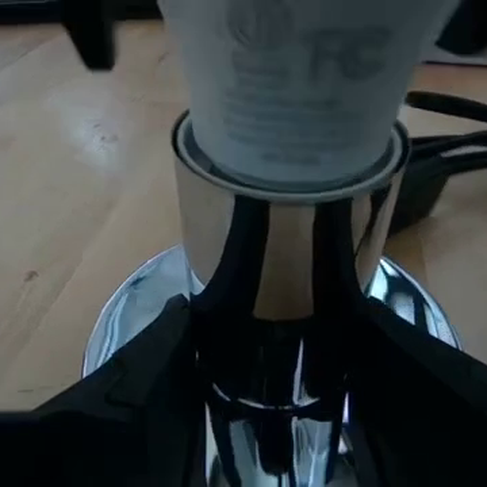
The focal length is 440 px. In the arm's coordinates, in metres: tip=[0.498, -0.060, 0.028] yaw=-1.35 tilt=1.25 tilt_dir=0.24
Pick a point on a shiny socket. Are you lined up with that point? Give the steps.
Shiny socket: at (273, 257)
Where the gripper would land if lowered straight down: (275, 390)
Error right in the image ≈ -0.002 m
Error up in the image ≈ -0.018 m, ignoring height (the point only appears above the landing spot because of the viewpoint)
Image right, in the arm's axes = (cos(yaw), sin(yaw)) = (cos(-1.35), sin(-1.35)) = (0.219, -0.976)
Image up, in the arm's axes = (-sin(yaw), cos(yaw)) = (0.976, 0.219)
Move = error right × image right + error up × image up = -0.002 × (0.219, -0.976) + (-0.018) × (0.976, 0.219) = (-0.018, -0.002) m
Goal = tip + move = (0.498, -0.060) + (-0.018, -0.002) = (0.480, -0.062) m
Length of the move = √((-0.018)² + (-0.002)²) = 0.018 m
Lined up (within 0.02 m)? 0.018 < 0.02, so yes
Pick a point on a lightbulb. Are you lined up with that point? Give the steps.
Lightbulb: at (295, 81)
Where the gripper would land if lowered straight down: (275, 390)
Error right in the image ≈ 0.000 m
Error up in the image ≈ -0.016 m, ignoring height (the point only appears above the landing spot because of the viewpoint)
Image right, in the arm's axes = (cos(yaw), sin(yaw)) = (cos(-1.35), sin(-1.35)) = (0.219, -0.976)
Image up, in the arm's axes = (-sin(yaw), cos(yaw)) = (0.976, 0.219)
Move = error right × image right + error up × image up = 0.000 × (0.219, -0.976) + (-0.016) × (0.976, 0.219) = (-0.016, -0.004) m
Goal = tip + move = (0.498, -0.060) + (-0.016, -0.004) = (0.482, -0.064) m
Length of the move = √((-0.016)² + (-0.004)²) = 0.016 m
Lined up (within 0.02 m)? 0.016 < 0.02, so yes
